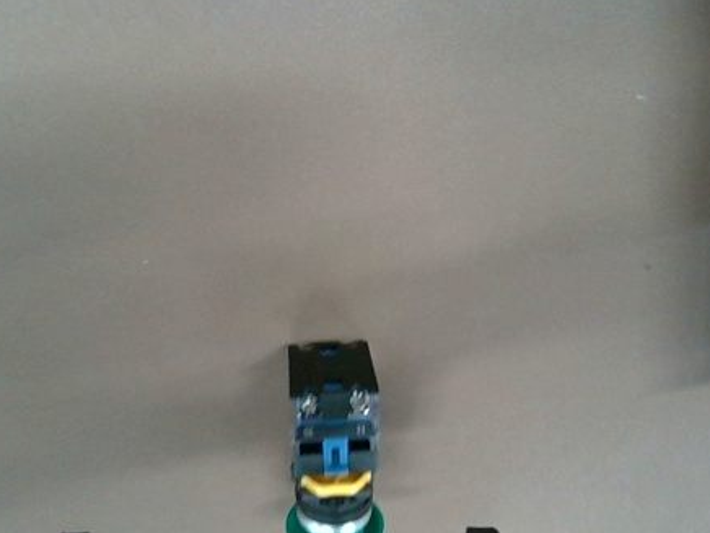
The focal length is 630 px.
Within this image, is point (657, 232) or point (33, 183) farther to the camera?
point (657, 232)

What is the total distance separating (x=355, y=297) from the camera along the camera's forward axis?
8.78 inches

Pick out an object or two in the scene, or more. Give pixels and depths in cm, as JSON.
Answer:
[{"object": "green-capped button", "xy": [334, 455], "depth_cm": 20.9}]

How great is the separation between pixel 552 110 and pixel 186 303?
5.35 inches

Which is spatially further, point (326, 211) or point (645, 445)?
point (645, 445)

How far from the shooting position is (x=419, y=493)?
265mm

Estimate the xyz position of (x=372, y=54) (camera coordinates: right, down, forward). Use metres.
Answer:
(0.005, -0.062, 0.191)

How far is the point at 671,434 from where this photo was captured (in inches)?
10.40

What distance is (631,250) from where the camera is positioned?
8.91 inches

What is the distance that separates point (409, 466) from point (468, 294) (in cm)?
8.1

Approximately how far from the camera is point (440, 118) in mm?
200

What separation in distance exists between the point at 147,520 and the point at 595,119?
0.753 ft

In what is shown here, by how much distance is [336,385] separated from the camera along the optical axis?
0.205m

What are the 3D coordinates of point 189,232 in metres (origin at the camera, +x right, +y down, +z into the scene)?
(-0.055, -0.011, 0.206)

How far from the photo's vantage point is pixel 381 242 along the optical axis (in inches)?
8.48

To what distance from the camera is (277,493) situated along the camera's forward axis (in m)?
0.257

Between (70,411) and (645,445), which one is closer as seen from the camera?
(70,411)

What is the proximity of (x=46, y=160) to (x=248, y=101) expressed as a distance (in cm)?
6.5
